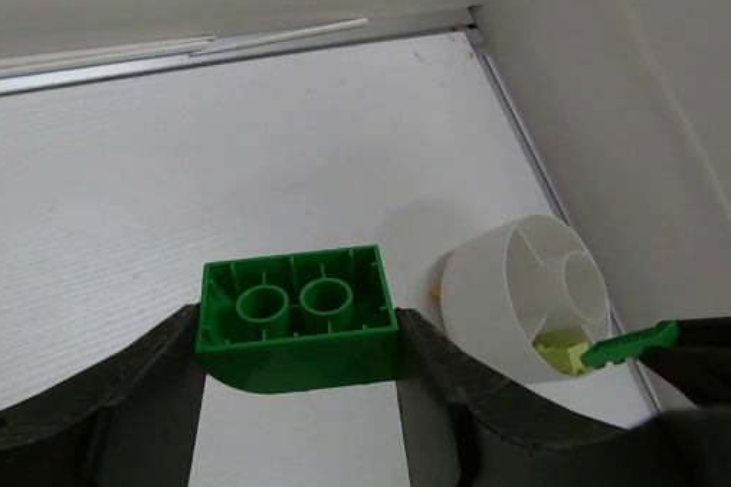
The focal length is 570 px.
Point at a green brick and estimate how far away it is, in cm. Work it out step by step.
Location: (292, 322)
Edge pixels: (198, 333), (394, 311)
Span in the image = √((394 - 198)² + (333 - 311)²) = 197 px
Real span ≈ 4.8 cm
Distance from the camera = focal length · real span / span in the image = 570 · 4.8 / 197 = 13.9 cm
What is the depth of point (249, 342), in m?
0.143
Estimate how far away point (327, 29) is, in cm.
57.7
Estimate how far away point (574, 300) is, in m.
0.504
